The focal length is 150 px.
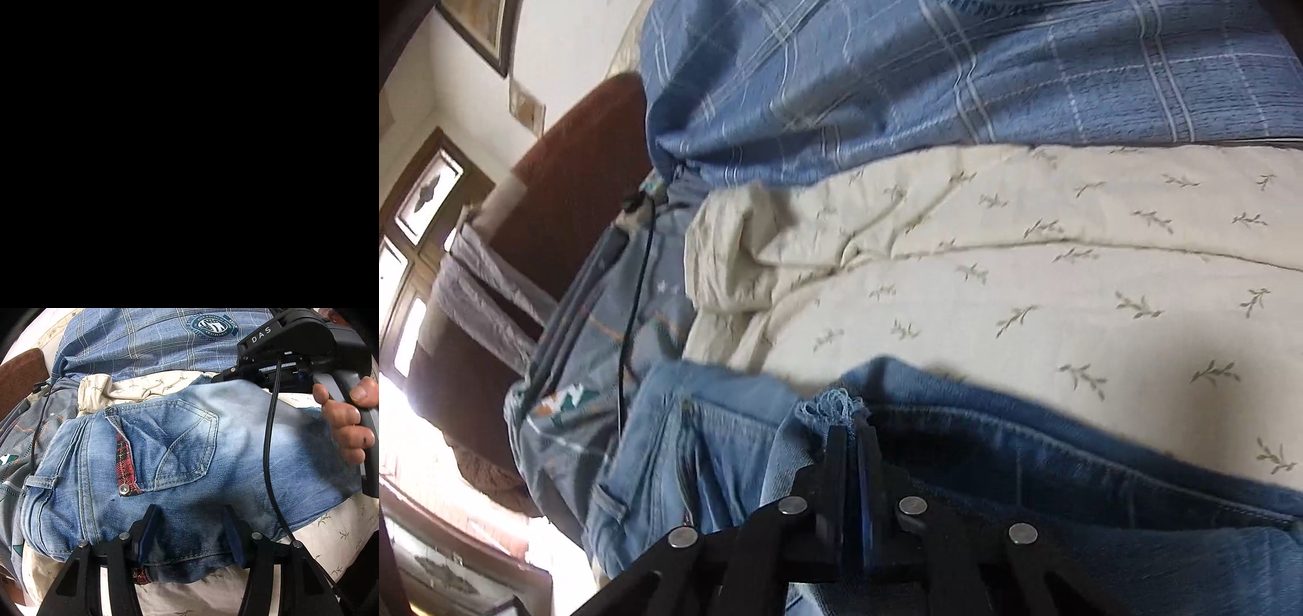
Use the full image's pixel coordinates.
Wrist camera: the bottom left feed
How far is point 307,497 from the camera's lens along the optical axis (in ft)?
0.35

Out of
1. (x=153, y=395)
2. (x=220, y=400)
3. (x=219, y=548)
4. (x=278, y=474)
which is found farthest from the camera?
(x=153, y=395)

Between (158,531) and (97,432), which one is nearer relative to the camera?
(158,531)

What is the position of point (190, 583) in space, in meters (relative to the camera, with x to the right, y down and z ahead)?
(0.001, 0.092, 0.092)

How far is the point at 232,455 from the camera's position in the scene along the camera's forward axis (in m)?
0.14

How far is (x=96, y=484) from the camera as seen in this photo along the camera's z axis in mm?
108

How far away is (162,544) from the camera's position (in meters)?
0.10

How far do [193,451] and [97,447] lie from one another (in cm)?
9.5

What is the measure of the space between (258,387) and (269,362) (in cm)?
4.3

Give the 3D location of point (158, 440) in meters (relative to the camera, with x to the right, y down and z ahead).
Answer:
(-0.029, -0.029, 0.135)

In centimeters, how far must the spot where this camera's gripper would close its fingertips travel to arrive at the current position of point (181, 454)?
5.0

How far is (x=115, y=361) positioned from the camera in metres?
0.27

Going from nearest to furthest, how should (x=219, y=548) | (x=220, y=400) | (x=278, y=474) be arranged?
1. (x=219, y=548)
2. (x=278, y=474)
3. (x=220, y=400)

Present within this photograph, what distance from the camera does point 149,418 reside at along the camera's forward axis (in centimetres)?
14.7

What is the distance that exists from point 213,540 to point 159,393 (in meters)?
0.32

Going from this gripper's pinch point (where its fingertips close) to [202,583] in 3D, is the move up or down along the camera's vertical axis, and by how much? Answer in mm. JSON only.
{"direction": "down", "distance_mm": 56}

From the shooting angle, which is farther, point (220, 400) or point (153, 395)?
point (153, 395)

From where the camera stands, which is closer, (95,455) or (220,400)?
(95,455)

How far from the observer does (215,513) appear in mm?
113

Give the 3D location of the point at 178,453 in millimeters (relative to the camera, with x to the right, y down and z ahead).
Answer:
(-9, -17, 133)

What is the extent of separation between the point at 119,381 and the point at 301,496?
456mm

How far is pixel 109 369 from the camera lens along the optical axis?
292 mm

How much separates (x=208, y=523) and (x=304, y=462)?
12.1cm

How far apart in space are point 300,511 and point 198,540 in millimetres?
100

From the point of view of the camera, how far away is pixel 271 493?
0.371 ft

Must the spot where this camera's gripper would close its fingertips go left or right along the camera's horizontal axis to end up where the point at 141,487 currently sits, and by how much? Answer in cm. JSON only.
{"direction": "left", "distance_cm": 3.9}

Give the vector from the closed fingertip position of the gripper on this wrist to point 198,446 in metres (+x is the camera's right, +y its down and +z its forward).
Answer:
(0.010, -0.059, 0.008)
